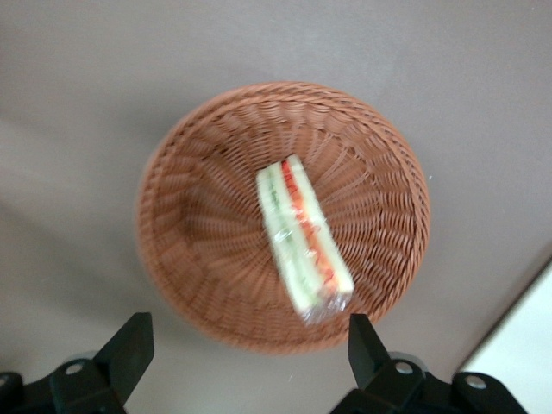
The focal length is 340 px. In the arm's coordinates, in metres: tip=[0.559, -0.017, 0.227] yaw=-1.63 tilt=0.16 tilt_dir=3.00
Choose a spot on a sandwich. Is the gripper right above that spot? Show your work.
Sandwich: at (303, 245)
Spot straight below the gripper: (266, 214)
Error right in the picture ≈ 0.032 m
Error up in the picture ≈ -0.018 m
Picture right, in the arm's axes = (cos(yaw), sin(yaw)) = (cos(-1.63), sin(-1.63)) = (-0.059, -0.998)
Picture up, in the arm's axes = (-sin(yaw), cos(yaw)) = (0.998, -0.059)
Move = error right × picture right + error up × picture up = 0.032 × (-0.059, -0.998) + (-0.018) × (0.998, -0.059) = (-0.020, -0.031) m
Goal = tip + move = (0.559, -0.017) + (-0.020, -0.031) = (0.539, -0.048) m
Distance to move = √((-0.020)² + (-0.031)²) = 0.037 m
Lined up (within 0.02 m)? 0.037 ≥ 0.02, so no
